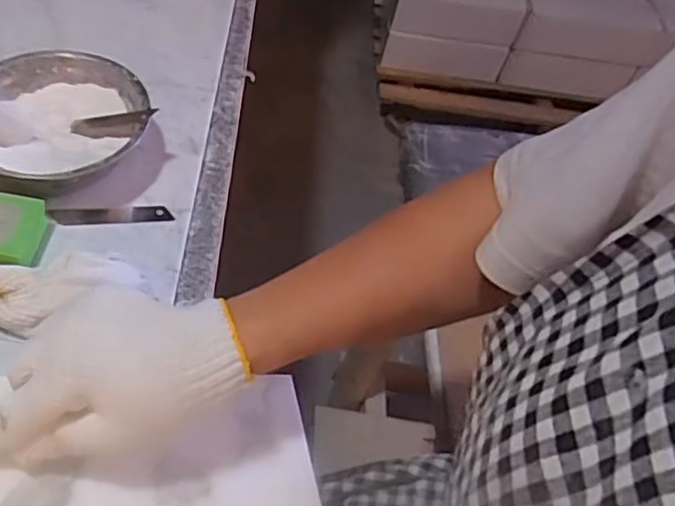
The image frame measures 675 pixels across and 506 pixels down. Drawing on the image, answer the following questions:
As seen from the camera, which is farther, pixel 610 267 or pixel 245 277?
pixel 245 277

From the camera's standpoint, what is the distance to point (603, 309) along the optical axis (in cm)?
26.0

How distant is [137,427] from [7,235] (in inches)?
8.25

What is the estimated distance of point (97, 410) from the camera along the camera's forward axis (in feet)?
1.06

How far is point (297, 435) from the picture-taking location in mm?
429

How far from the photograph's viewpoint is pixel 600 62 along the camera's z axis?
6.076 ft

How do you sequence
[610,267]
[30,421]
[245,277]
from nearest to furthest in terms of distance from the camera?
1. [610,267]
2. [30,421]
3. [245,277]

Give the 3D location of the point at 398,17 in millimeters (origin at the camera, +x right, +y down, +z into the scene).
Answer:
(133, -596, 1744)

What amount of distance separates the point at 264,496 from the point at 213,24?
520 mm

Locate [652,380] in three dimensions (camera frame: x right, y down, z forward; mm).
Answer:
(87, 37, 228)

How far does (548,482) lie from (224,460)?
0.21 m

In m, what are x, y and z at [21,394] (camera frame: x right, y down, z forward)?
(-0.163, 0.074, 0.317)

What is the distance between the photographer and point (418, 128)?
33.87 inches

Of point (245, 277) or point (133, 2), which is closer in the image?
point (133, 2)

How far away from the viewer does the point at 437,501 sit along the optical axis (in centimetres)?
47.4

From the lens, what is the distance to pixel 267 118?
6.587 ft

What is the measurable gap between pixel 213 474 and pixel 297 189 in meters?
1.24

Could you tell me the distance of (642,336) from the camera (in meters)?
0.23

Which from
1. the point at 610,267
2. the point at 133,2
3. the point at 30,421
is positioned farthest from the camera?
the point at 133,2

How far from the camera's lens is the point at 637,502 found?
209mm

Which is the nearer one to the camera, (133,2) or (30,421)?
(30,421)

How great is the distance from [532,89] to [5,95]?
156.6cm

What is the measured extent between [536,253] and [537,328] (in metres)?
0.06
